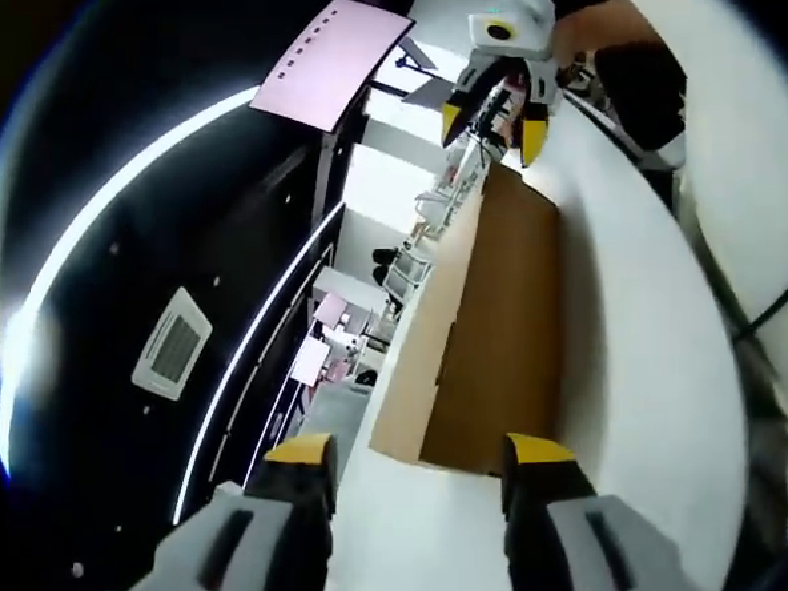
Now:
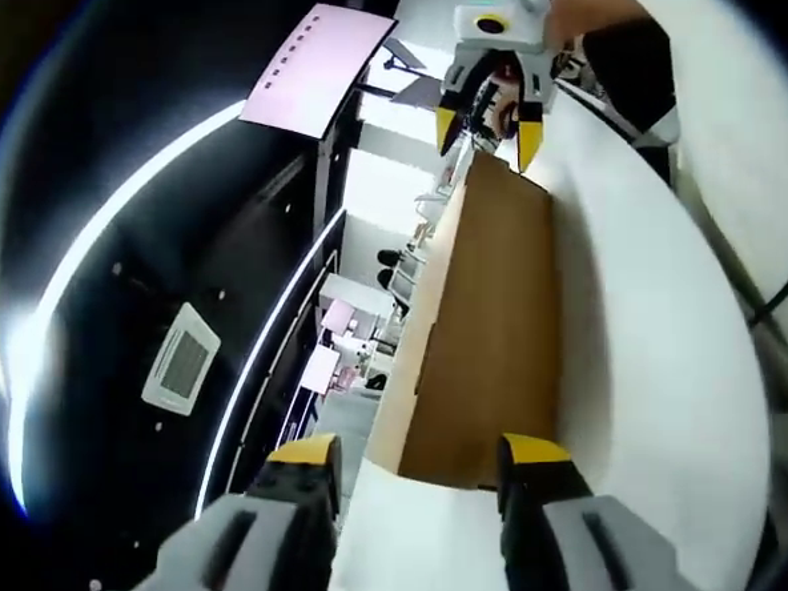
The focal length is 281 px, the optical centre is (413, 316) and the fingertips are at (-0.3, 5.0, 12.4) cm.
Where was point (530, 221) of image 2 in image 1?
[539, 232]
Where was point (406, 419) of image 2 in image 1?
[424, 405]
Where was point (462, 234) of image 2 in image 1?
[479, 242]
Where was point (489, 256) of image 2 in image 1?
[501, 262]
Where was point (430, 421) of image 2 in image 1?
[447, 406]
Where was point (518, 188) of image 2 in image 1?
[529, 201]
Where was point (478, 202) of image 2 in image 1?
[493, 213]
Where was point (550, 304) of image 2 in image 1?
[554, 310]
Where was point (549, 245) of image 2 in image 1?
[554, 256]
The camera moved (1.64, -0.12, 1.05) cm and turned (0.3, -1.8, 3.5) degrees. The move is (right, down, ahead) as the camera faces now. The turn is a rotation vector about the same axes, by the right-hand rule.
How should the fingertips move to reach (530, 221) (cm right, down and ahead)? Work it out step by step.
In image 1: (539, 232)
Lens distortion: too large to triangulate
Depth by eye ~ 22.7 cm
Right of the camera ~ 10.5 cm
Down from the camera ~ -8.5 cm
Offset = (right, down, depth) - fingertips = (10.5, -8.5, 22.7) - (-0.3, 5.0, 12.4) = (10.8, -13.5, 10.3) cm
If I closed now, would that point be between the fingertips? no
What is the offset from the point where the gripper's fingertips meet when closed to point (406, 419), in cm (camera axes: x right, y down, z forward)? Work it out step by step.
In image 1: (424, 405)
Lens distortion: small
With the camera's turn undone = (424, 405) rotated by (-0.3, 1.8, -3.5) degrees = (438, 406)
Shift in x = 438 - 406 = 32 px
Pixels from centre = 438 - 413 = 25 px
Depth = (focal length * move right - pixels from centre * move ahead) / shift = (281 * 1.64 - 25 * 1.05) / 32 = (460.84 - 26.25) / 32 = 434.59 / 32 = 13.6 cm
Right of the camera ~ -0.3 cm
Down from the camera ~ 5.3 cm
Offset = (right, down, depth) - fingertips = (-0.3, 5.3, 13.6) - (-0.3, 5.0, 12.4) = (0.0, 0.3, 1.2) cm
If I closed now, would that point be between the fingertips? maybe
